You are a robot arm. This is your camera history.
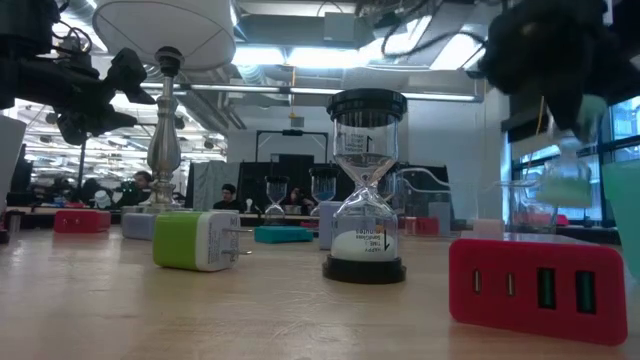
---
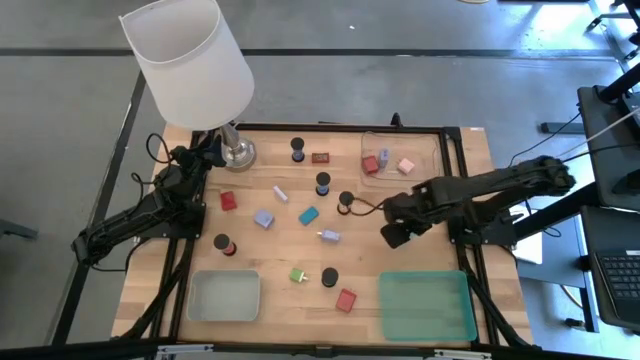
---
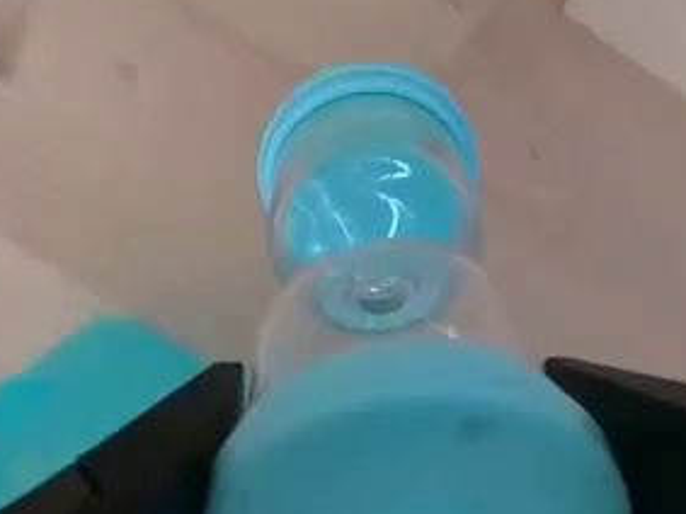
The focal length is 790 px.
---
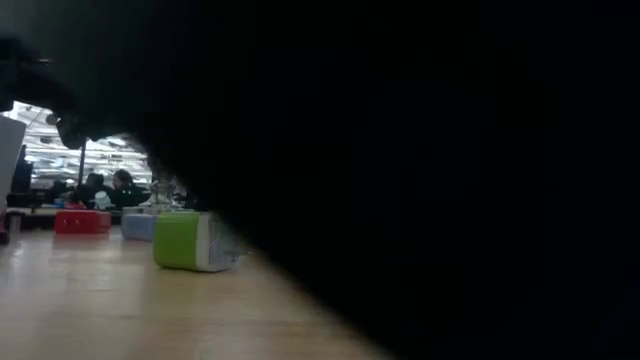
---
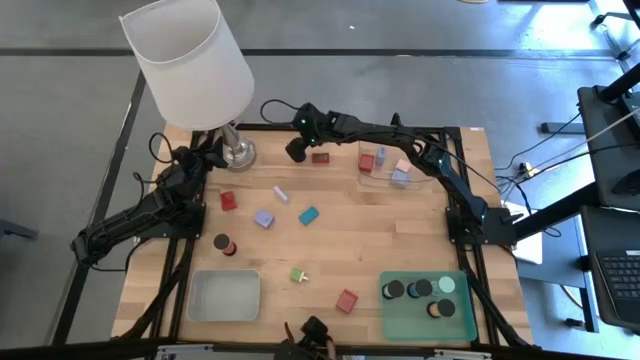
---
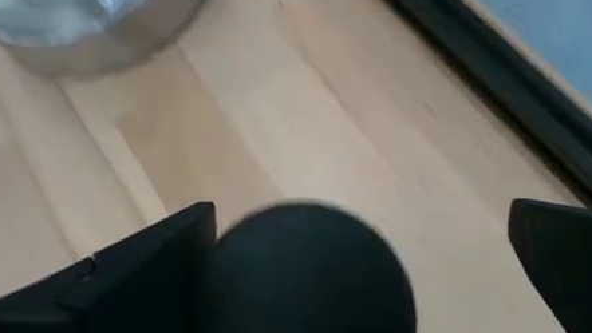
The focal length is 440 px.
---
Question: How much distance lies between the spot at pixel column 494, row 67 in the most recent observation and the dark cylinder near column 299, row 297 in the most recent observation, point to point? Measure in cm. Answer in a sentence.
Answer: In the real scene, the spot at pixel column 494, row 67 in the most recent observation and the dark cylinder near column 299, row 297 in the most recent observation are separated by 15.2 cm, point to point.

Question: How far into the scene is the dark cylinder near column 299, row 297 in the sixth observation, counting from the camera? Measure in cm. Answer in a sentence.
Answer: The dark cylinder near column 299, row 297 in the sixth observation appears at a camera distance of 8.4 cm.

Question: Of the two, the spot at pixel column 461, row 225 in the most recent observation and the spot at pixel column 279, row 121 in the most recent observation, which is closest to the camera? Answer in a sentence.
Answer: Between the spot at pixel column 461, row 225 in the most recent observation and the spot at pixel column 279, row 121 in the most recent observation, the one more in the foreground is the spot at pixel column 461, row 225 in the most recent observation.

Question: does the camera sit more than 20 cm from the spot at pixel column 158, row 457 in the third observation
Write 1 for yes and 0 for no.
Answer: 0

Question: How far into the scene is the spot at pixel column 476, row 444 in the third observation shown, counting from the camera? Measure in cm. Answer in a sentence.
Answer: Along the camera's viewing axis, the spot at pixel column 476, row 444 in the third observation shown is 7.6 cm out.

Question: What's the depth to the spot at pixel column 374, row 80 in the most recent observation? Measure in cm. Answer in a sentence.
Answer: The camera's distance to the spot at pixel column 374, row 80 in the most recent observation comes out to 20.8 cm.

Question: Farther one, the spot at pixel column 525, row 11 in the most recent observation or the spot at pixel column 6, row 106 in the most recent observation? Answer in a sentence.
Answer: Looking at the spot at pixel column 525, row 11 in the most recent observation and the spot at pixel column 6, row 106 in the most recent observation, the one further back is the spot at pixel column 525, row 11 in the most recent observation.

